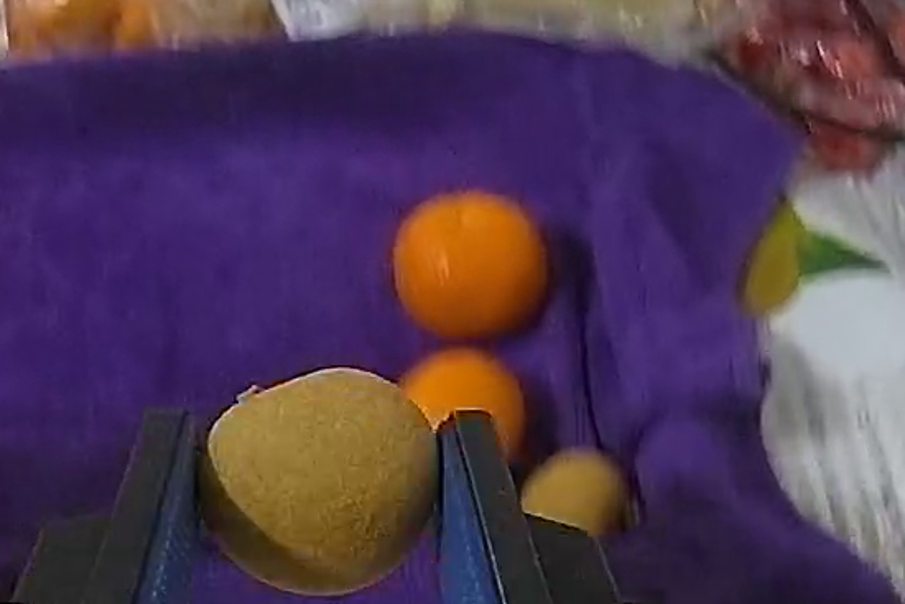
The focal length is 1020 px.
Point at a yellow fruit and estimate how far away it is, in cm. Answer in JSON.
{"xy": [320, 469], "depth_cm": 10.8}
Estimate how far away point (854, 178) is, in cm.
29.8
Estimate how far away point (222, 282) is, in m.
0.305
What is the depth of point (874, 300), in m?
0.259
